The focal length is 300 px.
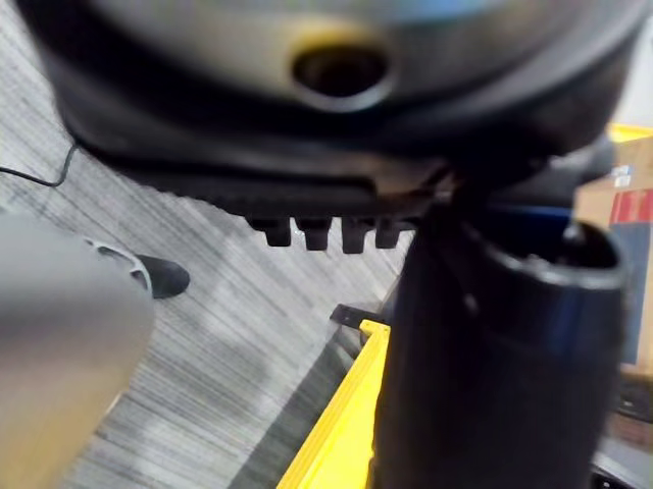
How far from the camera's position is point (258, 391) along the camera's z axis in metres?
0.741

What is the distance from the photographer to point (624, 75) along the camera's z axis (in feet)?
0.167

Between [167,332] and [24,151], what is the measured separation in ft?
1.265

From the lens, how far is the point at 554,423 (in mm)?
48

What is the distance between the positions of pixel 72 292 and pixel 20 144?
58.0cm

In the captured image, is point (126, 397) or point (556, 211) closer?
point (556, 211)

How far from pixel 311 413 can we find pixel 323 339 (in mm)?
196

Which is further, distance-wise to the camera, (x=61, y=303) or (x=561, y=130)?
(x=61, y=303)

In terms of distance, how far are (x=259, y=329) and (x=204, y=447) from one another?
272mm

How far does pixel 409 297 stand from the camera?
0.209 feet

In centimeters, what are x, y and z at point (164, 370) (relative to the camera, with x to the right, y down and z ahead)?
(-35.3, 21.0, 62.0)

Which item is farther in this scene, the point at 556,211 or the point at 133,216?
the point at 133,216

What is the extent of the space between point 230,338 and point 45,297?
2.025ft

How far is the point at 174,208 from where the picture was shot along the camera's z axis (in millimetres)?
608

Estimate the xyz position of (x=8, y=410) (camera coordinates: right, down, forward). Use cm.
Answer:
(-9.4, 4.1, 8.4)

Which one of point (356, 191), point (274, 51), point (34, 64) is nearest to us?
point (274, 51)

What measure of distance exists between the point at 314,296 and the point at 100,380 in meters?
0.692

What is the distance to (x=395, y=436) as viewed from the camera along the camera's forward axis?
6.4cm

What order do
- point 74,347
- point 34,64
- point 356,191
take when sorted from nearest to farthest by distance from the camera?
point 356,191 → point 74,347 → point 34,64

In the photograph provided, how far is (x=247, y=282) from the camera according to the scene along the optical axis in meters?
0.707

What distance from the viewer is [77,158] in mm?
526

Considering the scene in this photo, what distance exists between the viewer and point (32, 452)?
0.298 ft

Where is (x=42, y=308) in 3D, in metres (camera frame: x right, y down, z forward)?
(-0.106, 0.015, 0.108)
